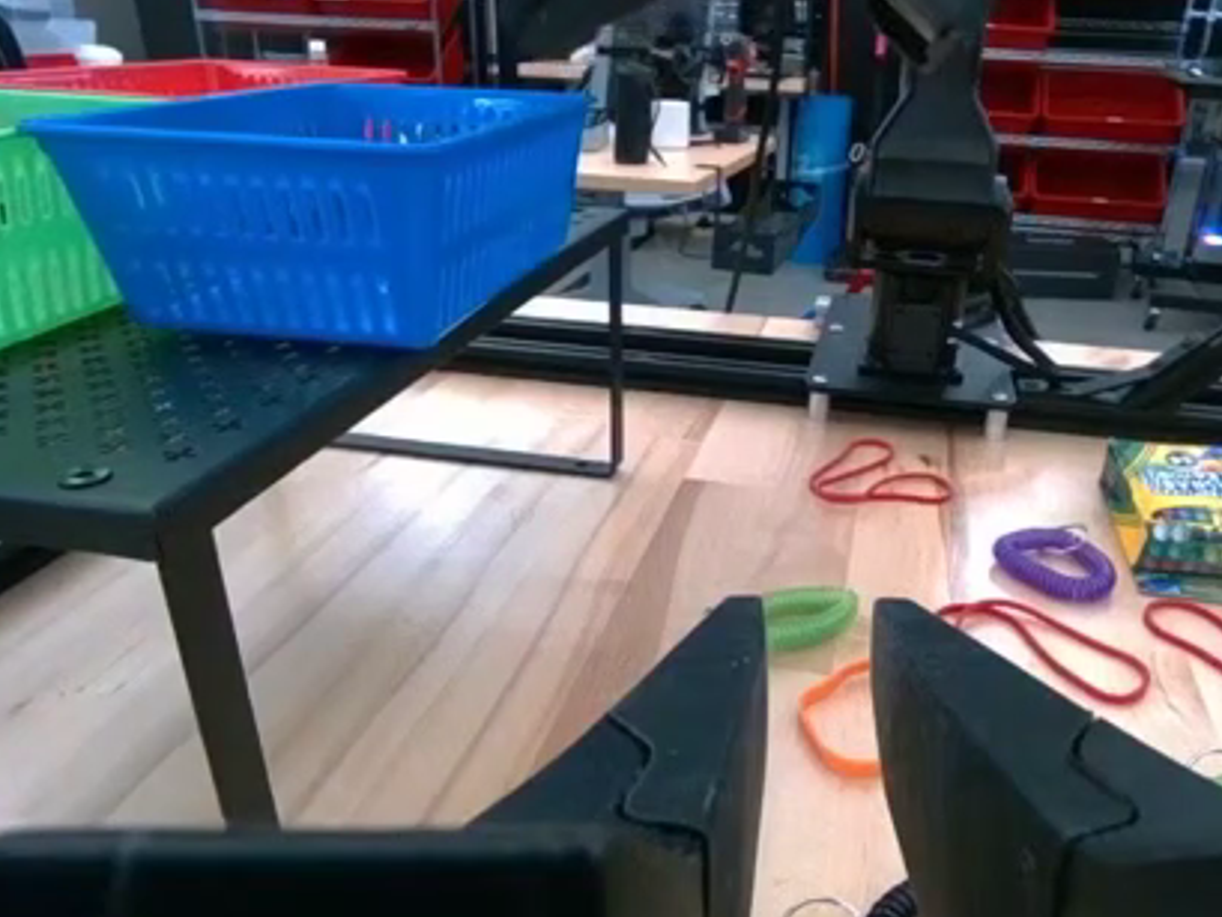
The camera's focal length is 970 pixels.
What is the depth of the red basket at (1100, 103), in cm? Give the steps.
Actual size ≈ 53.8 cm
Opposite edges: (1041, 107), (1184, 107)
Size in the image = 1184 - 1041 = 143 px
Distance = focal length * actual size / size in the image = 970 * 53.8 / 143 = 364.9 cm
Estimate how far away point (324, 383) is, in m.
0.244
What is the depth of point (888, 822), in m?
0.301
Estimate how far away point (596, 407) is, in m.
0.595
